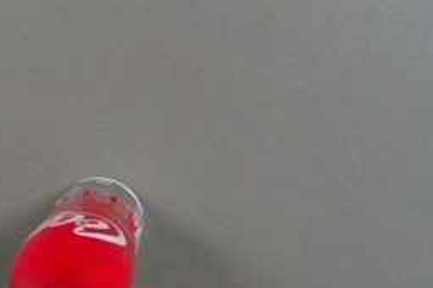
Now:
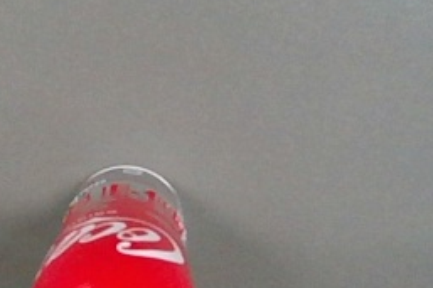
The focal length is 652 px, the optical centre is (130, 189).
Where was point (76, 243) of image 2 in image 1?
[47, 227]
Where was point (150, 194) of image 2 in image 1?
[113, 199]
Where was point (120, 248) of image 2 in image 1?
[76, 230]
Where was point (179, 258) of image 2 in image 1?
[122, 242]
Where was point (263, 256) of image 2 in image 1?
[208, 255]
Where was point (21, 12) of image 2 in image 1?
[23, 58]
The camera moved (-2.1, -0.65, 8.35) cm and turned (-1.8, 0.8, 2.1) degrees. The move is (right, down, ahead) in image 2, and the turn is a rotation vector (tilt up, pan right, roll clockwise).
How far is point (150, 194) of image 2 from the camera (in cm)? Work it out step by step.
Same point in image 1: (113, 199)
Lens distortion: small
With the camera's turn undone = (113, 199) rotated by (1.8, -0.8, -2.1) degrees = (104, 179)
Disparity in x = 104 - 150 = -46 px
Pixels from centre = 104 - 130 = -26 px
Depth = (focal length * move right - pixels from centre * move ahead) / disparity = (652 * (-2.1) - (-26) * 8.35) / (-46) = (-1369.2 - (-217.1)) / (-46) = -1152.1 / (-46) = 25.0 cm
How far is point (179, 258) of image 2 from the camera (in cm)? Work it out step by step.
Same point in image 1: (122, 242)
Lens distortion: small
With the camera's turn undone = (122, 242) rotated by (1.8, -0.8, -2.1) degrees = (114, 222)
Disparity in x = 114 - 179 = -65 px
Pixels from centre = 114 - 130 = -16 px
Depth = (focal length * move right - pixels from centre * move ahead) / disparity = (652 * (-2.1) - (-16) * 8.35) / (-65) = (-1369.2 - (-133.6)) / (-65) = -1235.6 / (-65) = 19.0 cm
